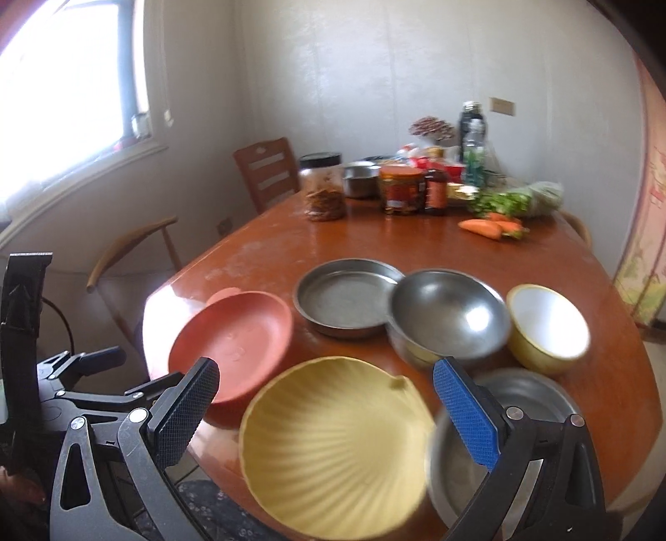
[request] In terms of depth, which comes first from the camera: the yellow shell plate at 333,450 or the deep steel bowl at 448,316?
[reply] The yellow shell plate.
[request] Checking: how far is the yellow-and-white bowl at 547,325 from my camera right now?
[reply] 224 millimetres.
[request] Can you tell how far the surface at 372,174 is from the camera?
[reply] 671 millimetres.
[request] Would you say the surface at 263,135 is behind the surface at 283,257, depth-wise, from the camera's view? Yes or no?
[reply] Yes.
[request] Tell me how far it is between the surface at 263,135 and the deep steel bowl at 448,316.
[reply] 1529 millimetres.
